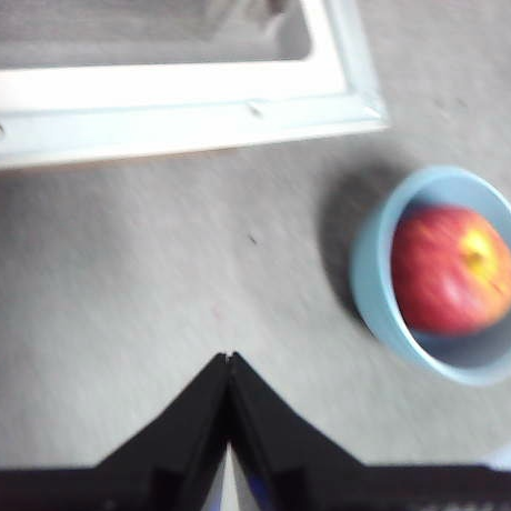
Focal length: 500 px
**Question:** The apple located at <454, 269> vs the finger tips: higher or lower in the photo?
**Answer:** Higher

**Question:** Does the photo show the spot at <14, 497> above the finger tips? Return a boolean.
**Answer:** False

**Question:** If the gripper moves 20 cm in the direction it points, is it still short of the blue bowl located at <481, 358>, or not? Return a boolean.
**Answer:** False

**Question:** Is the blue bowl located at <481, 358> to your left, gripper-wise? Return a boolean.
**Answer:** False

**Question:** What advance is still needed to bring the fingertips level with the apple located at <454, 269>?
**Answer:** Around 15.0 cm

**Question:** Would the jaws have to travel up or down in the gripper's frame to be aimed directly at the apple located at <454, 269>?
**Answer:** Down

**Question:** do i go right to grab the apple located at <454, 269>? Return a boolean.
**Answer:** True

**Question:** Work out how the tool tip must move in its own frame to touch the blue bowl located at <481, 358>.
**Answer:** 14.1 cm right / 7.6 cm down / 14.3 cm forward

